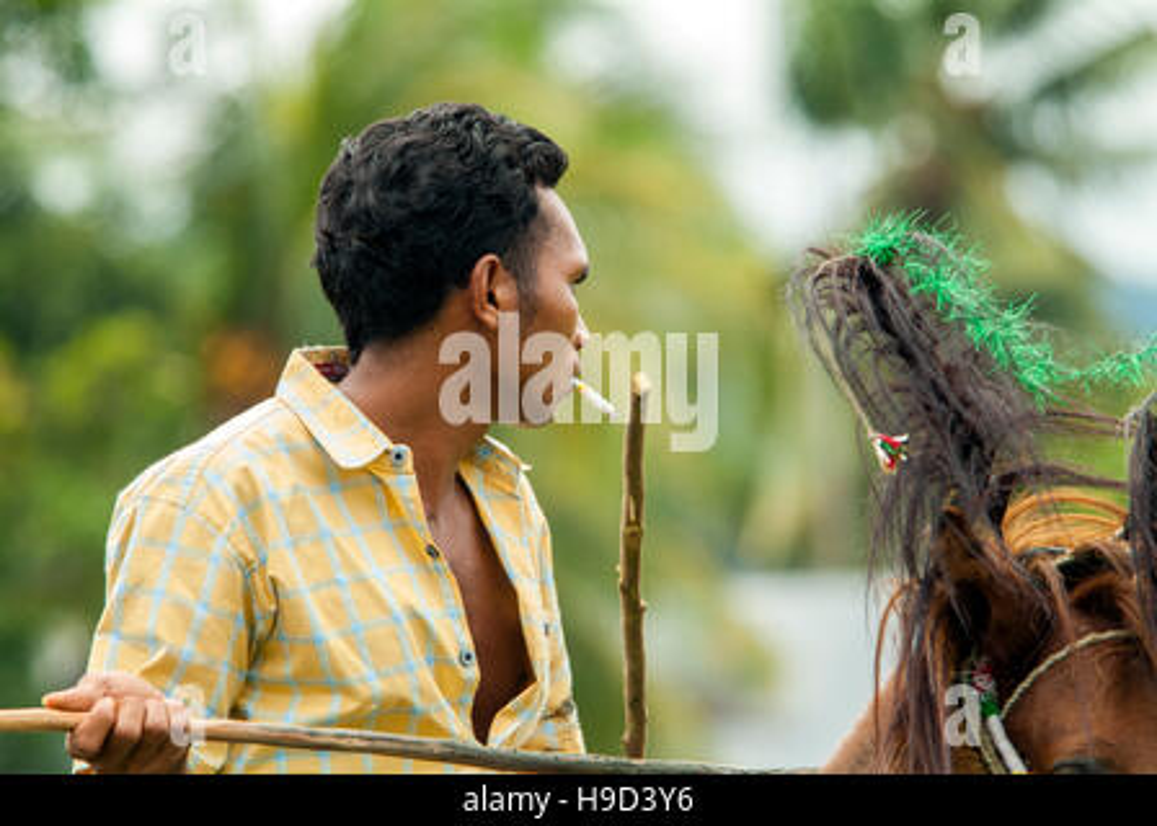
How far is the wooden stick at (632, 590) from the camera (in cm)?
336.1
